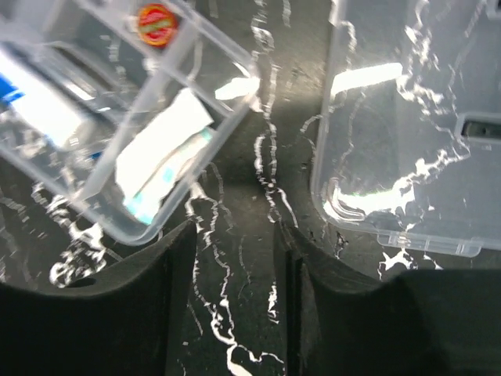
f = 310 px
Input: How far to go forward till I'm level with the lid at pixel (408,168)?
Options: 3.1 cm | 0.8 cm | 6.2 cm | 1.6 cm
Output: 6.2 cm
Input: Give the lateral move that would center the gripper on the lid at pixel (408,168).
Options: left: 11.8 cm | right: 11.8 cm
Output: right: 11.8 cm
